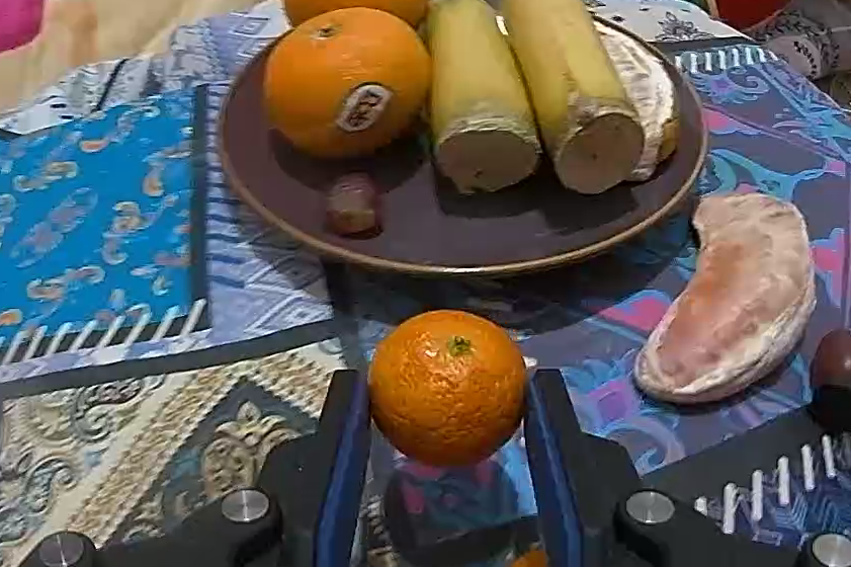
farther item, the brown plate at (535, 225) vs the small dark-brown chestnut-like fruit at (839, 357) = brown plate
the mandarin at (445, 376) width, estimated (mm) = 30
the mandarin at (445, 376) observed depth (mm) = 114
